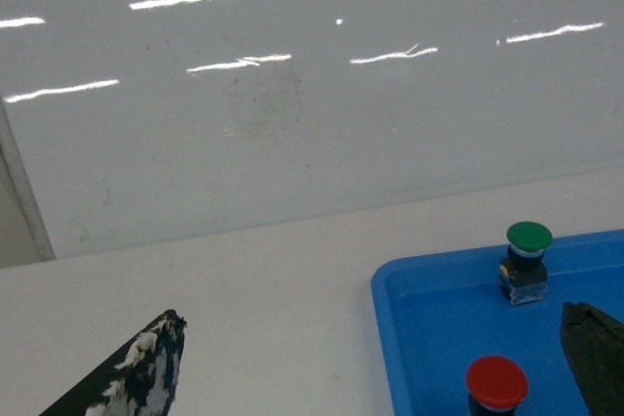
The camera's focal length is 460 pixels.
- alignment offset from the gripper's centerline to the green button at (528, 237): Right by 0.158m, down by 0.148m
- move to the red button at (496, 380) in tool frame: Right by 0.092m, down by 0.168m, forward by 0.124m
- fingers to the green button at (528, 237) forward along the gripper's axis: 0.260m
